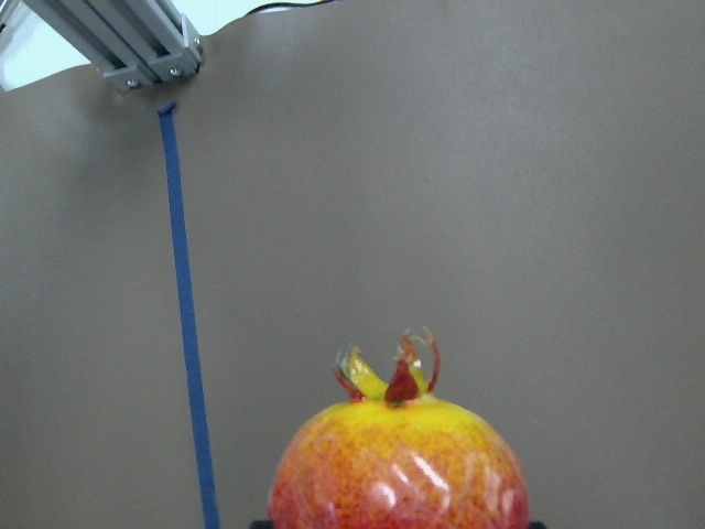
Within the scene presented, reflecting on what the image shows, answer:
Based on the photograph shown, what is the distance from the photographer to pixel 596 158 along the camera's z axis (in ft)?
1.03

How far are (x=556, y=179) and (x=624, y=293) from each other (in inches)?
3.13

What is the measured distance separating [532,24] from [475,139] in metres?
0.09

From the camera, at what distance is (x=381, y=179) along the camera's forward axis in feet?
1.10

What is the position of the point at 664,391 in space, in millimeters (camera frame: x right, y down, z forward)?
(177, 73, 287)

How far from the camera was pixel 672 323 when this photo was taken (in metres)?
0.29

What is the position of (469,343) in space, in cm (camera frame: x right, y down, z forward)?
(7.1, 4.9, 30.9)

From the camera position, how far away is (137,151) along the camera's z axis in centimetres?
36.7

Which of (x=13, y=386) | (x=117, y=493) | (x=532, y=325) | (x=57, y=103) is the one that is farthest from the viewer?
(x=57, y=103)

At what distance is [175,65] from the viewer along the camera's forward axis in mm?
357

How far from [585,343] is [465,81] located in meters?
0.18

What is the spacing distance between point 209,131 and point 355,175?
11.1 cm

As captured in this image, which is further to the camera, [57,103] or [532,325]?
[57,103]

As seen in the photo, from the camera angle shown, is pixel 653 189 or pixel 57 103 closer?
pixel 653 189

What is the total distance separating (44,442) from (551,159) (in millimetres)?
381

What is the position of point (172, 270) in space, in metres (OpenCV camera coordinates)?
(-0.123, 0.005, 0.347)

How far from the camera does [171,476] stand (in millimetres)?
323

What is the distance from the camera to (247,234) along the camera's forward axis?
343 millimetres

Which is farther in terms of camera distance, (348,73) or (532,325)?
(348,73)

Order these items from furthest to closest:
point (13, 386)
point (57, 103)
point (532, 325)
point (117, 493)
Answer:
point (57, 103) > point (13, 386) > point (117, 493) > point (532, 325)

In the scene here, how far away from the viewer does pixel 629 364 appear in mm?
293

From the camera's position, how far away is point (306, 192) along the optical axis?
34.1cm

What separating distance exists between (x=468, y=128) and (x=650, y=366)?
18.0cm
